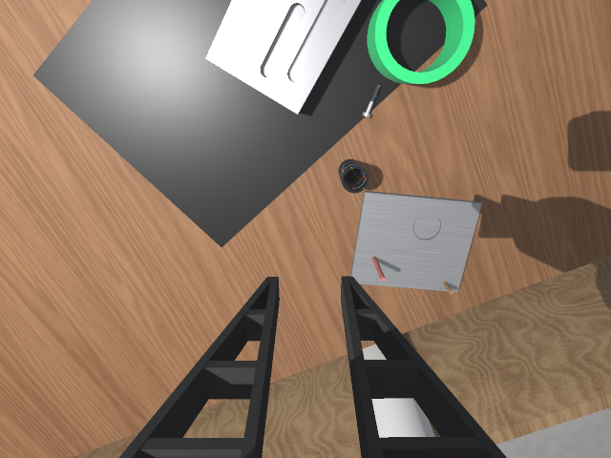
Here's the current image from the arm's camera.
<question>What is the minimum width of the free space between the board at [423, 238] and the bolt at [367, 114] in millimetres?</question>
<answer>89 mm</answer>
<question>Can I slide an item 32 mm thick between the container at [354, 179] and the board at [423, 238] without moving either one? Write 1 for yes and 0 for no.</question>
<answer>0</answer>
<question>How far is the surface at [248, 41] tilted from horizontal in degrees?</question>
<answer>0 deg</answer>
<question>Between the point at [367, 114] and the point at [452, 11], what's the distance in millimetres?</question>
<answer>130 mm</answer>
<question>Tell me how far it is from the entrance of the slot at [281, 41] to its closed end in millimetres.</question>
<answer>9 mm</answer>
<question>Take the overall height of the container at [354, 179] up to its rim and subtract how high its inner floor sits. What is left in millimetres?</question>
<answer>46 mm</answer>
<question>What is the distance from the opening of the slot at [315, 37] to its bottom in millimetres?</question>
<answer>6 mm</answer>
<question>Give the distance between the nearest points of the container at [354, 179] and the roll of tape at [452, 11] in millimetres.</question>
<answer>97 mm</answer>
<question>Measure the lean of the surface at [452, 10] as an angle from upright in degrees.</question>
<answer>0 deg</answer>
